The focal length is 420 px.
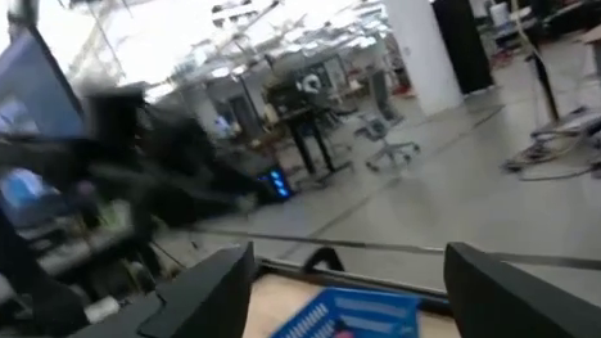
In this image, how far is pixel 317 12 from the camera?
4.608 meters

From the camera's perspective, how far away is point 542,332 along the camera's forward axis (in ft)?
0.212

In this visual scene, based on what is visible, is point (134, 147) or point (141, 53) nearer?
point (134, 147)

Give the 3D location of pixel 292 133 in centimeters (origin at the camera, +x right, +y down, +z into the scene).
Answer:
(-8.7, -38.2, 452.9)

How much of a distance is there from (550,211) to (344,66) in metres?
2.954

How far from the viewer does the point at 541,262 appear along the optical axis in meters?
1.927

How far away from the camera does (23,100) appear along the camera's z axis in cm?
104.4

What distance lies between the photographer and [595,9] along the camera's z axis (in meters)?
2.649

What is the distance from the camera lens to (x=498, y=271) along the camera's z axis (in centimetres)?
8.2

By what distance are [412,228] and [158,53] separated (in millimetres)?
3026

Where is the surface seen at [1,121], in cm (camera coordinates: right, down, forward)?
(-77.9, -12.3, 110.6)

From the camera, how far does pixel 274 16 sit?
14.734 ft

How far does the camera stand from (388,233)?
2863 mm

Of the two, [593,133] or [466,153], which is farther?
[466,153]

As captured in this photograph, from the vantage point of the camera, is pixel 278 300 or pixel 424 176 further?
pixel 424 176

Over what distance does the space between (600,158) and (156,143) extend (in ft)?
10.192

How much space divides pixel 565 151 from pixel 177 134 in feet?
11.007

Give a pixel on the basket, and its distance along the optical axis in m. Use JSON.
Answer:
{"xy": [348, 337], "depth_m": 0.491}
